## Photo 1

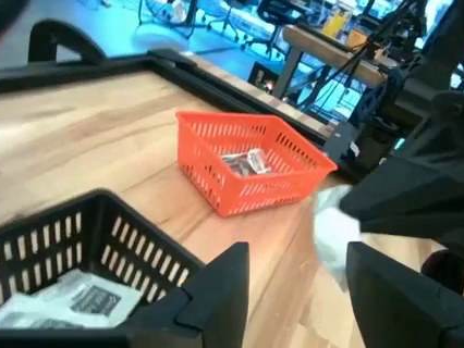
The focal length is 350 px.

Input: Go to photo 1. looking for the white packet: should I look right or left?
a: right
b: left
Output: b
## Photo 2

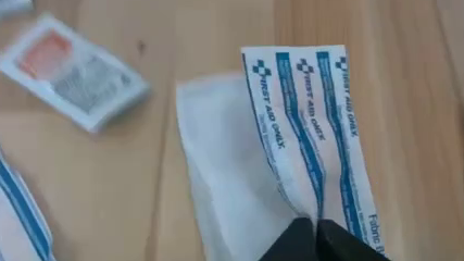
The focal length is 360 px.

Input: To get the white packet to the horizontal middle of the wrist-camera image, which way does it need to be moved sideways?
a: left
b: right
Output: b
